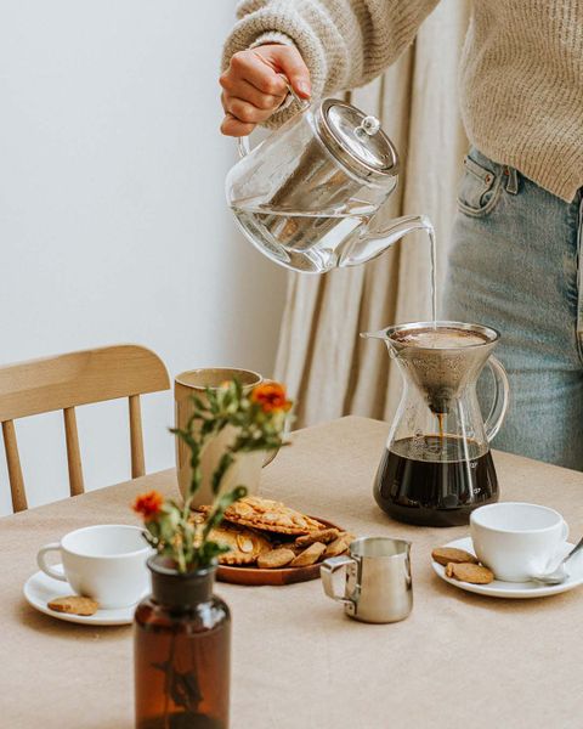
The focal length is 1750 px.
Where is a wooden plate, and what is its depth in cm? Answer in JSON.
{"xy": [272, 574], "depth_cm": 160.8}
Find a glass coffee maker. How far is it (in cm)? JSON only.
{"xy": [440, 424], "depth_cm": 176.4}
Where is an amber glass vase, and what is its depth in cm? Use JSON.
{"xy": [181, 651], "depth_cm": 129.8}
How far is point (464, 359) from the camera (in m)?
1.720
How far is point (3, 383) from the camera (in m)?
1.987
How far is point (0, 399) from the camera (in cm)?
198.0
